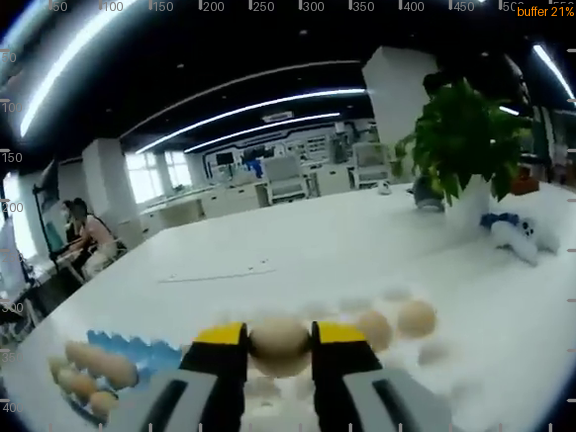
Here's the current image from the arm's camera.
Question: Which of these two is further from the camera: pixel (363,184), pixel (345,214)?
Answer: pixel (363,184)

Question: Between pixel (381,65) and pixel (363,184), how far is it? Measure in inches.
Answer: 82.9

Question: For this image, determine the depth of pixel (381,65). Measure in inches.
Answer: 95.4

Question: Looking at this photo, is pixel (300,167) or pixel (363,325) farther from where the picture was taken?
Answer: pixel (300,167)

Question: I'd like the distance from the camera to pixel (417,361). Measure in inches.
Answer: 4.5

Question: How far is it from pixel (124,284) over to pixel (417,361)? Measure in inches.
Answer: 26.1

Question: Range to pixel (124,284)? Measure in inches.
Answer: 17.1

